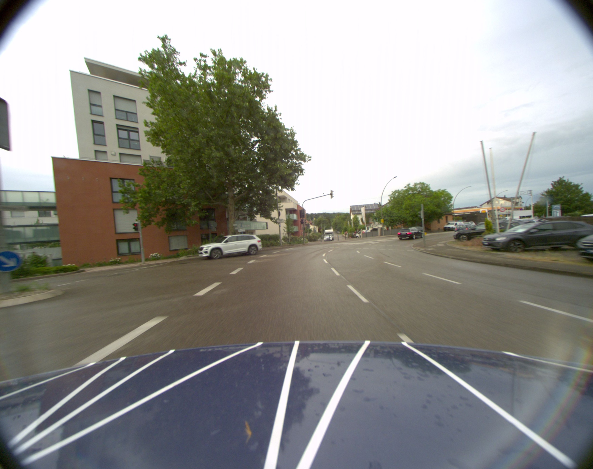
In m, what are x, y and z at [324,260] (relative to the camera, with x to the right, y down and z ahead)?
(1.66, 1.41, 12.71)

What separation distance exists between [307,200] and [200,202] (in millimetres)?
11406

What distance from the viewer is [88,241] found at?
719 inches

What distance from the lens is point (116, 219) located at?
63.9ft

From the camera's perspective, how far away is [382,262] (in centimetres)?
1100

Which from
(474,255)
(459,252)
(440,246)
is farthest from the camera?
(440,246)

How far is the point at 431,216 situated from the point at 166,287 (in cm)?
4762

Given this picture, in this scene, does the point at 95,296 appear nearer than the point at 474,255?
Yes

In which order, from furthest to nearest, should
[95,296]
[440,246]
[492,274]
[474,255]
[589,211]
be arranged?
[589,211] > [440,246] > [474,255] > [492,274] > [95,296]

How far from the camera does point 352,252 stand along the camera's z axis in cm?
1655

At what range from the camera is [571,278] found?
626cm

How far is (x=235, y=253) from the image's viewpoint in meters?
15.3

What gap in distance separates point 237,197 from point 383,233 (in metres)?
27.7

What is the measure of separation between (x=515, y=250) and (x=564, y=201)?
54410mm

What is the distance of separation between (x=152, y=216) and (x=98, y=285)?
1112cm

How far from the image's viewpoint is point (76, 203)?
1788cm

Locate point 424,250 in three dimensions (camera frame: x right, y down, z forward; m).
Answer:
(9.35, 1.01, 15.30)

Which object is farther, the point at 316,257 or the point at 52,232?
the point at 52,232

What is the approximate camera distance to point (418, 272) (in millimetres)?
8262

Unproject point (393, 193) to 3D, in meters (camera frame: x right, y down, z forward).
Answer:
(20.81, -9.41, 45.09)

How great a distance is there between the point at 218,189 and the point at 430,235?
2936 cm

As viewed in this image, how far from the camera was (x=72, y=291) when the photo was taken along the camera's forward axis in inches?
287

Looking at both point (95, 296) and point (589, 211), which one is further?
point (589, 211)
